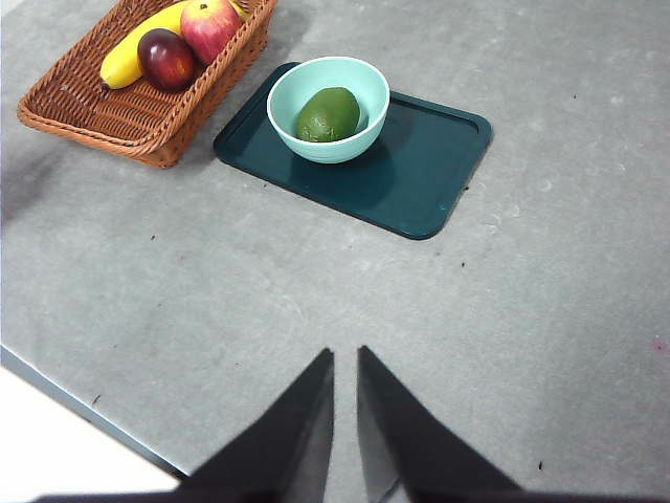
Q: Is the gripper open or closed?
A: Slightly open
Q: What's the distance from my viewpoint to point column 25, row 447?
A: 37.8 cm
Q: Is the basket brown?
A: Yes, the basket is brown.
Q: Let me know the depth of point column 576, row 156.
A: 46.3 cm
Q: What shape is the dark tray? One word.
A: Rectangular
